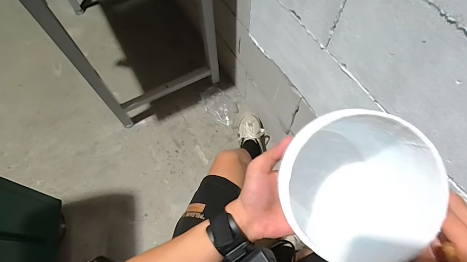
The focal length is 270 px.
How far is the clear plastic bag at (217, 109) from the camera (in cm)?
117.0
